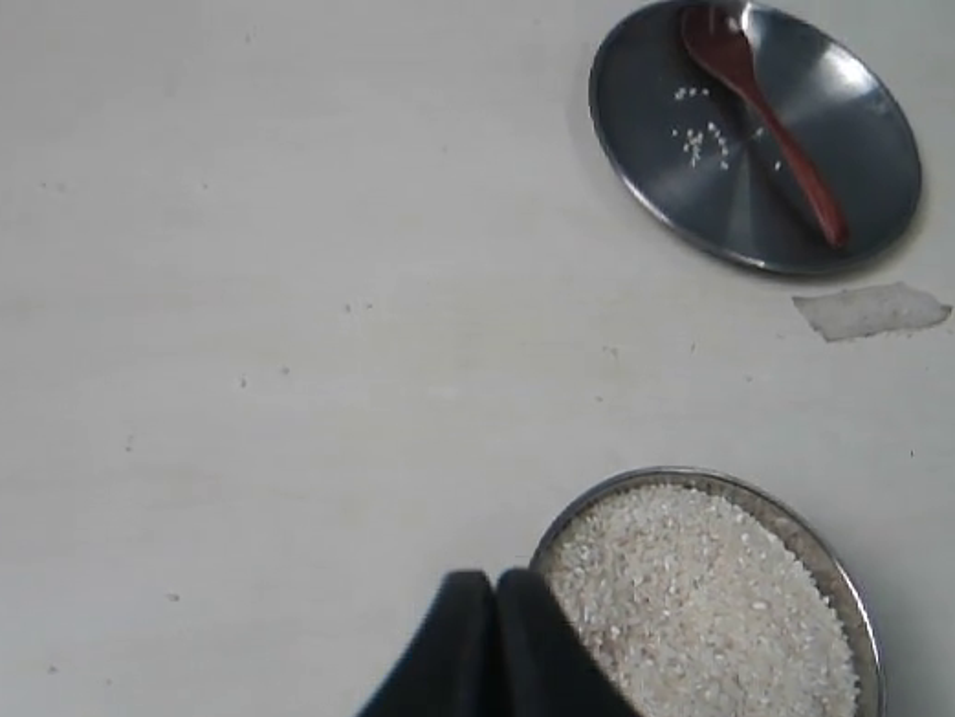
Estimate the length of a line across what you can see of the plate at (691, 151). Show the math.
Actual size ≈ 20.4 cm
Edge pixels: (597, 57), (913, 215)
Size in pixels = sqrt((913 - 597)^2 + (215 - 57)^2) = 353 px
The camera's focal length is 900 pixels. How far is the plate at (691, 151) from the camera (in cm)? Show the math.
Distance from the camera = focal length * actual size / size in pixels = 900 * 20.4 / 353 = 52.0 cm
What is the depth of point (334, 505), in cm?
39.9
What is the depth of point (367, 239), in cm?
46.6
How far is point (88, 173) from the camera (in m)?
0.454
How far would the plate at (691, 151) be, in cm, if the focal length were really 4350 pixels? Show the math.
Distance from the camera = focal length * actual size / size in pixels = 4350 * 20.4 / 353 = 251.4 cm
